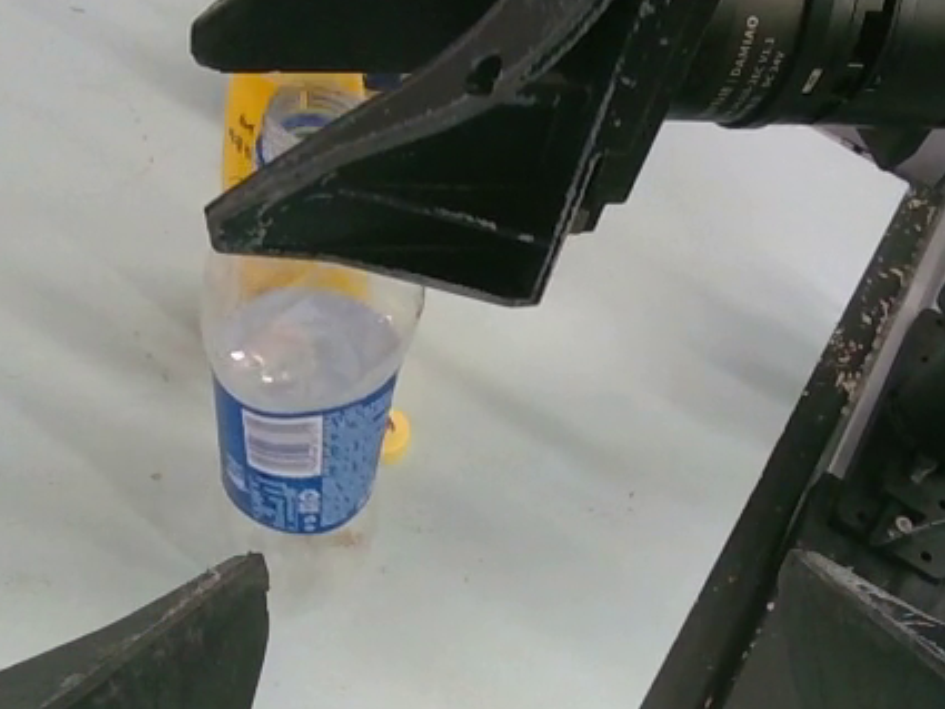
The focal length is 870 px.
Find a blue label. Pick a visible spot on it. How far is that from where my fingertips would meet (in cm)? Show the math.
Where the fingertips would meet: pixel (523, 575), depth: about 14.9 cm
Blue label: pixel (296, 470), depth: about 29.3 cm
Ahead = object depth - fingertip depth = 29.3 - 14.9 = 14.4 cm
Right of the fingertips: about -7.8 cm
Down from the fingertips: about -1.8 cm
Distance = sqrt(ahead^2 + right^2 + down^2) = sqrt(14.4^2 + (-7.8)^2 + (-1.8)^2) = 16.5 cm
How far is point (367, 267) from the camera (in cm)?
21.6
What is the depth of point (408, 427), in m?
0.450
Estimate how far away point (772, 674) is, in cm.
42.4
